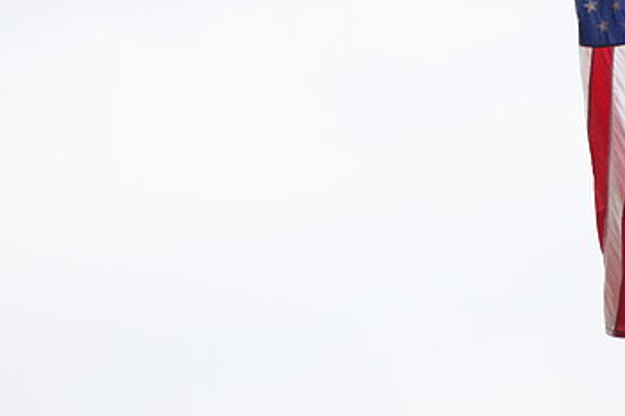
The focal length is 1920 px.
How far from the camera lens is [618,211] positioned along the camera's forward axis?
31.3 feet

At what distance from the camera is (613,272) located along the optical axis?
9.43 meters

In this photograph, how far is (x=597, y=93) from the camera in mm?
9649

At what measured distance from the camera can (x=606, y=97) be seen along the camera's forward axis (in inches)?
380

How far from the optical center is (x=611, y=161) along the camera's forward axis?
9608 mm

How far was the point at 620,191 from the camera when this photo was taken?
958 cm
